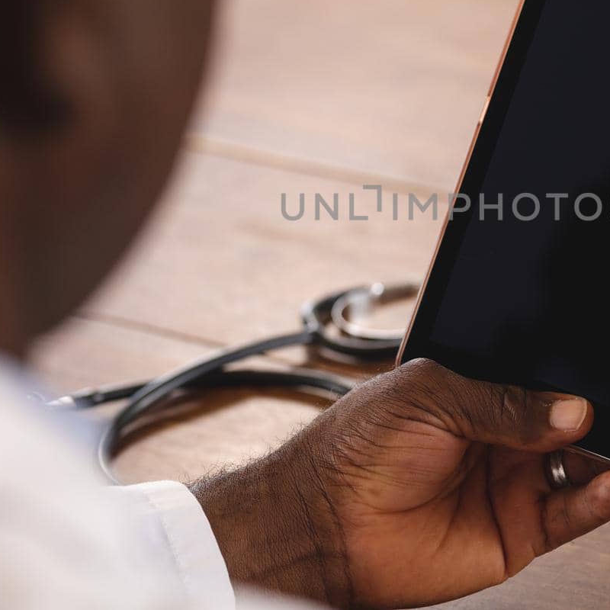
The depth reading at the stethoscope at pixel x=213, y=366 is 77 cm.
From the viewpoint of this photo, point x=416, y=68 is 100 cm away.
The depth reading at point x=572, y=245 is 71 cm.
